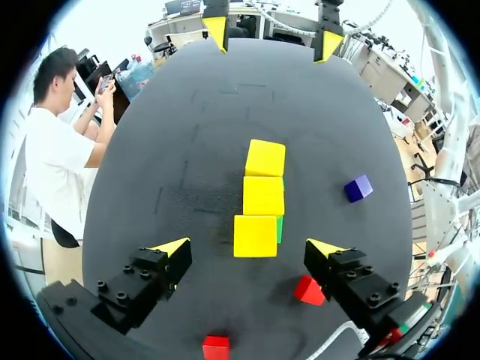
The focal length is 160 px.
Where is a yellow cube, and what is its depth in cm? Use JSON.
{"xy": [253, 232], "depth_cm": 10.8}
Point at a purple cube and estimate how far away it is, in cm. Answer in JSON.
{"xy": [357, 189], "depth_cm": 18.8}
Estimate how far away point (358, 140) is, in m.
0.25
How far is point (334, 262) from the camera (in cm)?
6.5
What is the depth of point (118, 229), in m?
0.18
